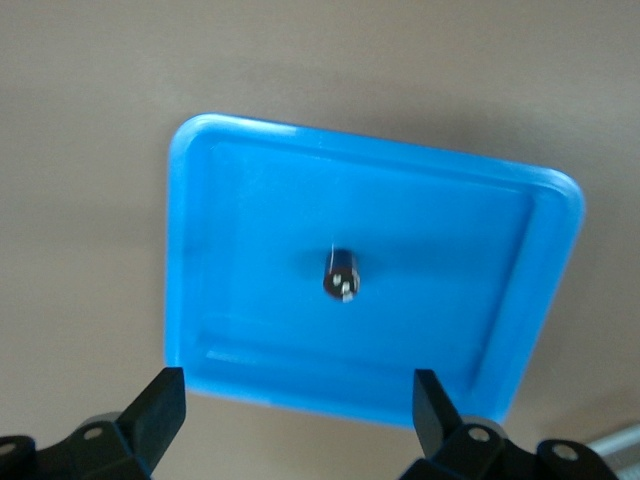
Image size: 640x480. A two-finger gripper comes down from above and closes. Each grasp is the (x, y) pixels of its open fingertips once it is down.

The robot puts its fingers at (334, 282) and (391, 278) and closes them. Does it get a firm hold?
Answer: No

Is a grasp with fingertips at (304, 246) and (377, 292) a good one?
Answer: Yes

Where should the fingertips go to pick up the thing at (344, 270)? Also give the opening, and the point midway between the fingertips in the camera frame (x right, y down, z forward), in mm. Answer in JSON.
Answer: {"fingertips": [[312, 271], [370, 271]], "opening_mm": 50, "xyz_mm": [16, 23, 338]}

